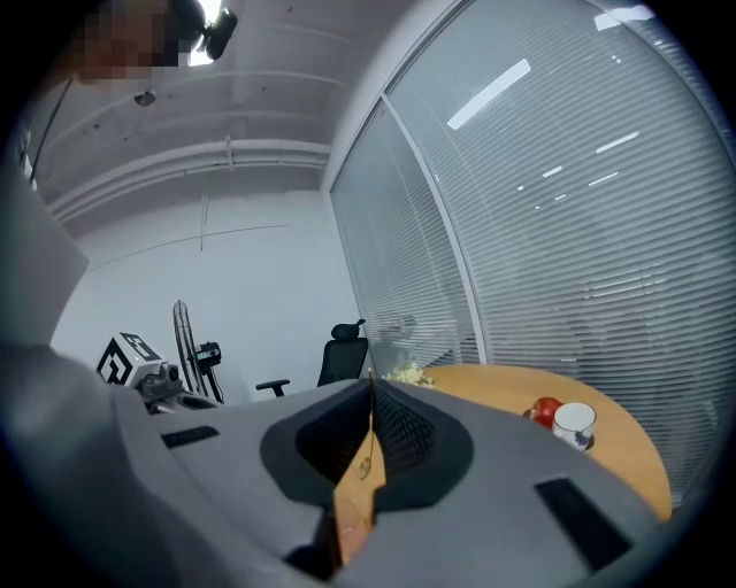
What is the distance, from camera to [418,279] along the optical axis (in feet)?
2.986

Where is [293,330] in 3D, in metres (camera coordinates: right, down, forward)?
(-0.683, 0.319, 1.443)

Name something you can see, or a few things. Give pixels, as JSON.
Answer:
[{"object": "spoon", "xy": [365, 467]}]

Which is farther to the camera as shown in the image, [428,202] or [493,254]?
[428,202]

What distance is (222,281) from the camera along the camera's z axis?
1.270 meters

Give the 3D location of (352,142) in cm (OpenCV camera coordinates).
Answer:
(-14.5, -117.3, 108.9)

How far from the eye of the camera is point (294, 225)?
161.8cm

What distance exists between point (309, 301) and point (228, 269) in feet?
2.703

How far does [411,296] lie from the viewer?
3.220 feet

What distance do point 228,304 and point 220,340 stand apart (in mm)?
317

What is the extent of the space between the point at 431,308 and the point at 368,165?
1041 millimetres

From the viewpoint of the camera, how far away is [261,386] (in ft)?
3.167

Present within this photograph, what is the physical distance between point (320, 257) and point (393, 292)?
2.992 feet

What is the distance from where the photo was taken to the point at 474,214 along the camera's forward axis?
570 millimetres

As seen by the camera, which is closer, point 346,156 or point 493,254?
point 493,254

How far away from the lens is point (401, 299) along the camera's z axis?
1048 mm

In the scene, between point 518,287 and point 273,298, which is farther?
point 273,298

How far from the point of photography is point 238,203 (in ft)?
4.674
